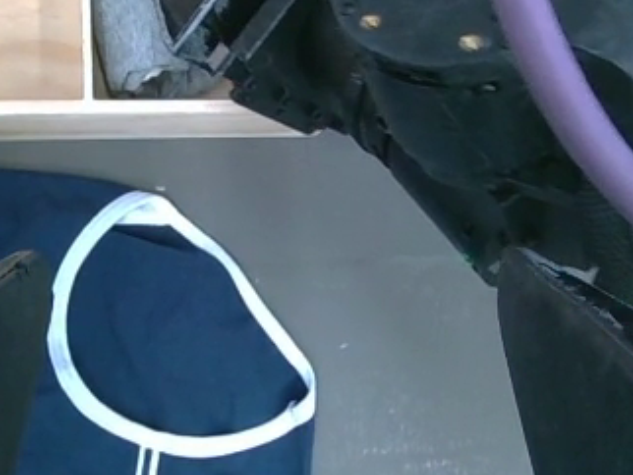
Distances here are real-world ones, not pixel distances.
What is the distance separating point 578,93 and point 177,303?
26.8 centimetres

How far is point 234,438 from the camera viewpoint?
14.50 inches

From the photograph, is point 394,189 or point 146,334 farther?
point 394,189

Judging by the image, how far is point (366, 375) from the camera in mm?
392

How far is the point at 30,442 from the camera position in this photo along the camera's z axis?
344 millimetres

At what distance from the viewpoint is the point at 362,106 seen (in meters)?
0.24

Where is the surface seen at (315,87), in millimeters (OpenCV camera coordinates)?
(0, -52, 264)

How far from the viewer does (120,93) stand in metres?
0.34

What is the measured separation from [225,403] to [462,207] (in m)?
0.20

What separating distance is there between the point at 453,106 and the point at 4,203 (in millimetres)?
260

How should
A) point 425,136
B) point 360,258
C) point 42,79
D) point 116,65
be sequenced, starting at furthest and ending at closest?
point 360,258 > point 42,79 > point 116,65 > point 425,136

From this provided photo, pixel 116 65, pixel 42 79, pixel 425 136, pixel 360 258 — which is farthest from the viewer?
pixel 360 258

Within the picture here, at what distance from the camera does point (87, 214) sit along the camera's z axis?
14.09 inches

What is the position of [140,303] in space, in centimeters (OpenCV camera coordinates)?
(-8.3, 3.1, 36.2)

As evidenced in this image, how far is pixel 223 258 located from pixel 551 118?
0.849ft

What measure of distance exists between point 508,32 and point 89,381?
28.3 centimetres

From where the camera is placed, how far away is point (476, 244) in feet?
0.70

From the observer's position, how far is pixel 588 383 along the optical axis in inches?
4.36

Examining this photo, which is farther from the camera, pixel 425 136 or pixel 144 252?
pixel 144 252

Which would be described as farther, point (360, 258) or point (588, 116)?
point (360, 258)

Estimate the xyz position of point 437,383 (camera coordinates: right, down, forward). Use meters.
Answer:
(0.061, 0.073, 0.401)

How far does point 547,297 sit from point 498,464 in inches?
11.91

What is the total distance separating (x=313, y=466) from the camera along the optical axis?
1.249 ft
